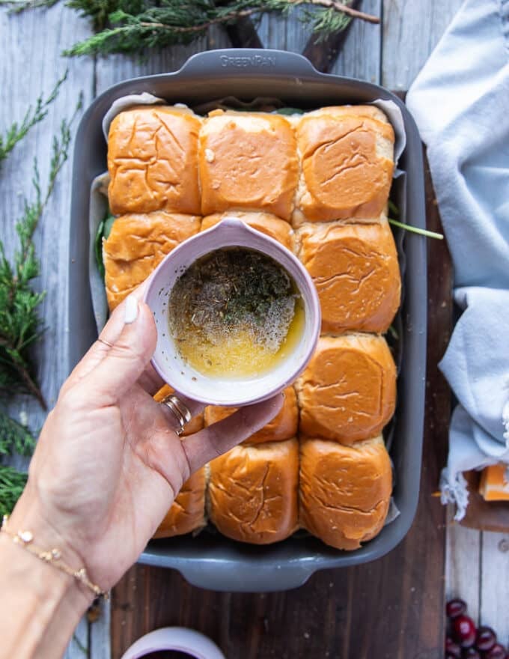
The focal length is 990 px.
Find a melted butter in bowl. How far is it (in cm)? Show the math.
Position in the image: (235, 313)
Endpoints: (169, 320), (304, 307)
Size in pixels = √((304 - 169)² + (320 - 307)²) = 136 px
Real size ≈ 7.6 cm
Depth = focal length · real size / size in pixels = 990 · 7.6 / 136 = 55.3 cm
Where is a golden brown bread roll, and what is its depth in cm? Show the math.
Position in the image: (343, 165)
Endpoints: (331, 219), (358, 107)
Size in pixels = √((358 - 331)² + (219 - 107)²) = 115 px
Real size ≈ 7.3 cm
Depth = focal length · real size / size in pixels = 990 · 7.3 / 115 = 62.8 cm
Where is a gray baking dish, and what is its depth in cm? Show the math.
Position in the image: (407, 195)
Endpoints: (231, 52), (310, 573)
Size in pixels = √((310 - 231)² + (573 - 52)²) = 527 px
Real size ≈ 34.8 cm
Depth = focal length · real size / size in pixels = 990 · 34.8 / 527 = 65.4 cm
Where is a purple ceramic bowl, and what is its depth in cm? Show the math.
Position in the image: (215, 383)
Endpoints: (222, 220), (234, 406)
Size in pixels = √((234 - 222)² + (406 - 220)²) = 186 px
Real size ≈ 10.0 cm
Depth = focal length · real size / size in pixels = 990 · 10.0 / 186 = 53.2 cm
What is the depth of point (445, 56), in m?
0.68
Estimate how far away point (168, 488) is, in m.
0.56
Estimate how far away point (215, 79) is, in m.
0.65
